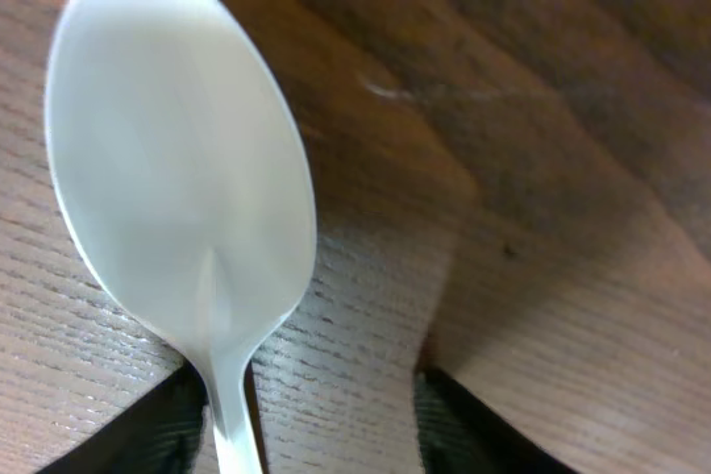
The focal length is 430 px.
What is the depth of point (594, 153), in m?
0.072
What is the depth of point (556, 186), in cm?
7.5
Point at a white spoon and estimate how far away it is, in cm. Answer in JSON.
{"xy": [177, 152], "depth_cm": 6.8}
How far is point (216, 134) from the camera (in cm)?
6.6
